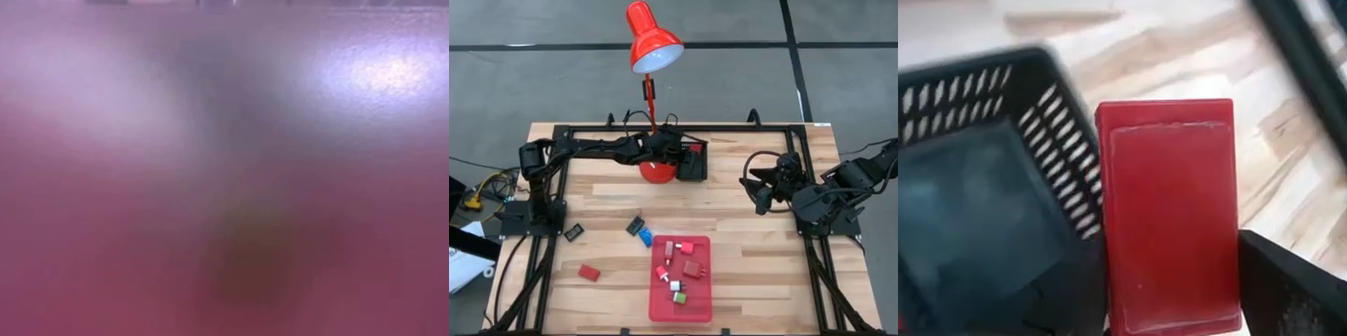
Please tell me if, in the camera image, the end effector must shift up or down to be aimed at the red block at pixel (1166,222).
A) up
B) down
A)

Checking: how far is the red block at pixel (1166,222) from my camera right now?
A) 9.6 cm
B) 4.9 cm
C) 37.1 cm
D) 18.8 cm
A)

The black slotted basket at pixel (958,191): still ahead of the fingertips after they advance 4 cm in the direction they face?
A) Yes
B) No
A)

